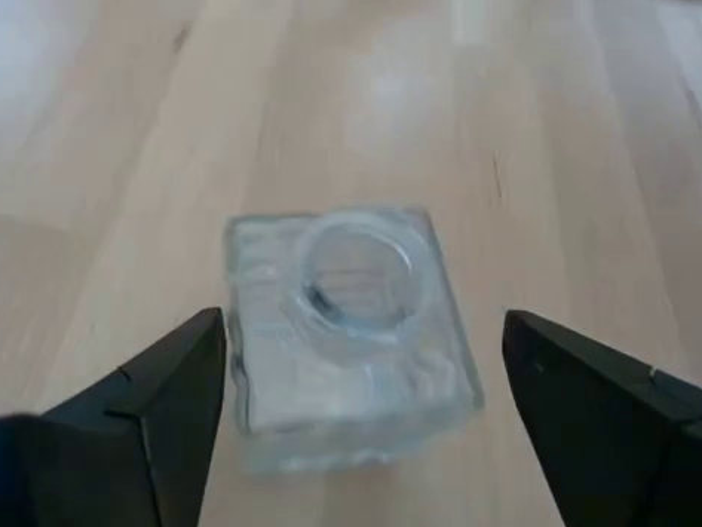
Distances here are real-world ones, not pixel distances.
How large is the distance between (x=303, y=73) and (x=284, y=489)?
0.19 m

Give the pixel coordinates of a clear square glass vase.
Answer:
(346, 330)

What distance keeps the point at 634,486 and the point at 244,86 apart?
0.701 feet

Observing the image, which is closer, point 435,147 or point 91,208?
point 91,208

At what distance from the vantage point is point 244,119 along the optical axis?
8.51 inches

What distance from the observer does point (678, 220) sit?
9.32 inches

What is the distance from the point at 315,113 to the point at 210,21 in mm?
82

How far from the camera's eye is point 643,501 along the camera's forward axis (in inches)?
2.83

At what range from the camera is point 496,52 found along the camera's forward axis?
0.906 feet

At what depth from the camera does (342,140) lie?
0.22 meters

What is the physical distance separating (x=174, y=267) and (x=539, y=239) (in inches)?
6.03

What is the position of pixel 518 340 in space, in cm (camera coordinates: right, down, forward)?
(3.4, 1.6, 10.2)

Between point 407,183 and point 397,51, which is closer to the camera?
point 407,183

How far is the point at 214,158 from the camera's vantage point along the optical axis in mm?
202

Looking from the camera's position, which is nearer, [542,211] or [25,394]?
[25,394]

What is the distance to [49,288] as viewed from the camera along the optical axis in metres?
0.16

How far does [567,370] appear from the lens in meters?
0.09

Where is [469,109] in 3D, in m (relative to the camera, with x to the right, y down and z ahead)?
(0.060, -0.079, 0.248)
